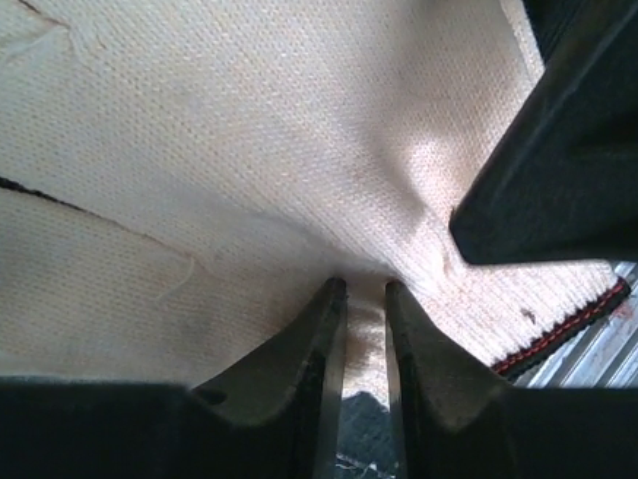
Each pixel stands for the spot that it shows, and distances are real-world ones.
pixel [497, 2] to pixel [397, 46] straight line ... 2.4 centimeters.
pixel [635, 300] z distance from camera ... 22.7 centimeters.
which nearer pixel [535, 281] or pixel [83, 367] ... Pixel [83, 367].
